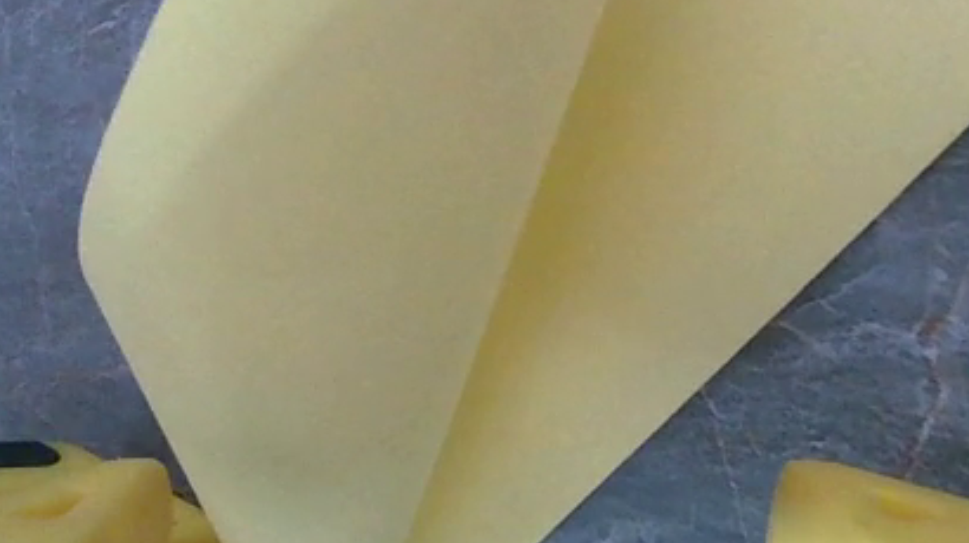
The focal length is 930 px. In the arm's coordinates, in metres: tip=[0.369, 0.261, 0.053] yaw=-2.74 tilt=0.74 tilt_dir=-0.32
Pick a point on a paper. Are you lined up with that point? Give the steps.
Paper: pixel (504, 112)
Where the gripper would land if it went straight down: (611, 429)
Gap right in the picture ≈ 0.004 m
Gap up in the picture ≈ 0.040 m
Picture right, in the arm's axes = (cos(yaw), sin(yaw)) = (cos(-2.74), sin(-2.74)) = (-0.920, -0.391)
Picture up, in the arm's axes = (-sin(yaw), cos(yaw)) = (0.391, -0.920)
Move = gap right · picture right + gap up · picture up = 0.004 · (-0.920, -0.391) + 0.040 · (0.391, -0.920) = (0.012, -0.038) m
Target = tip + move = (0.369, 0.261) + (0.012, -0.038) = (0.381, 0.223) m
Length of the move = √(0.012² + (-0.038)²) = 0.040 m
Lined up (within 0.02 m)? 0.040 ≥ 0.02, so no
